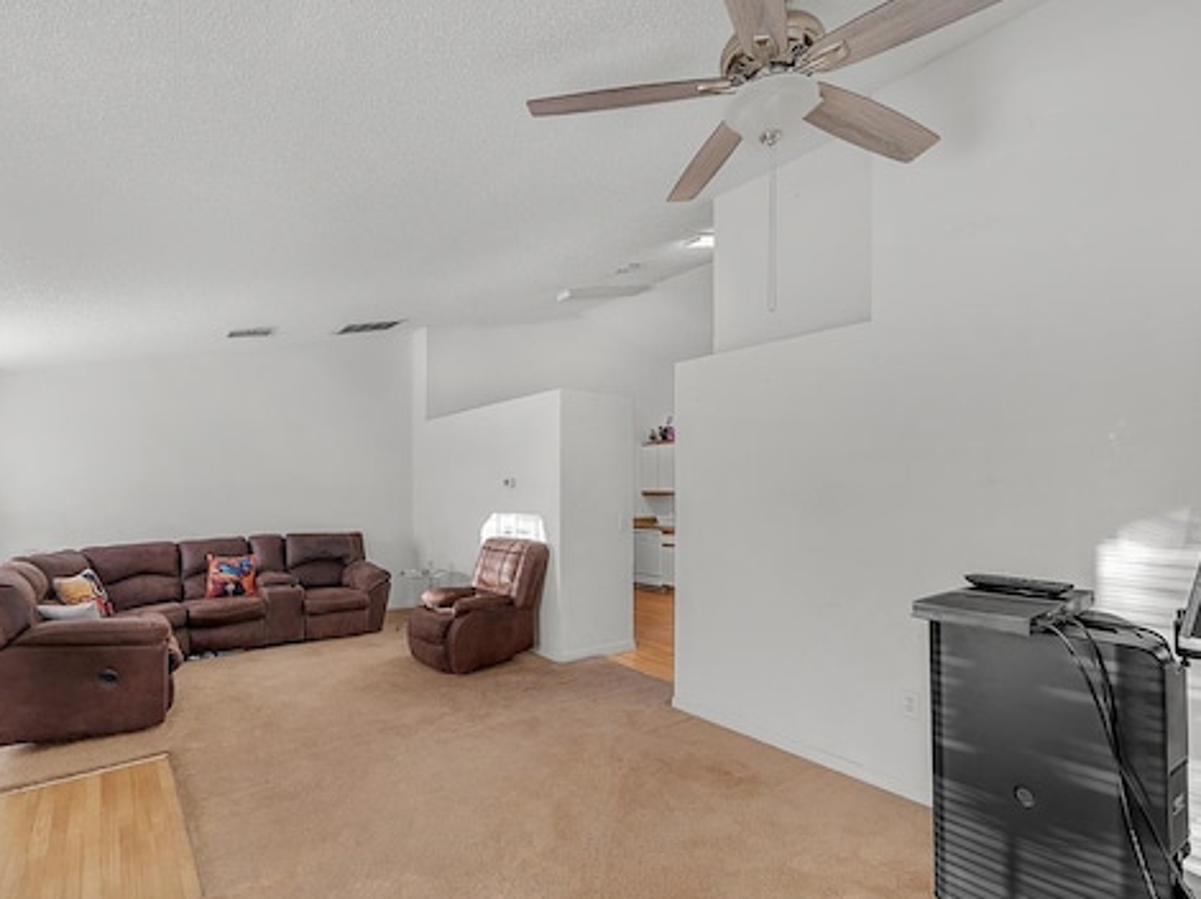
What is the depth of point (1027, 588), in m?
1.500
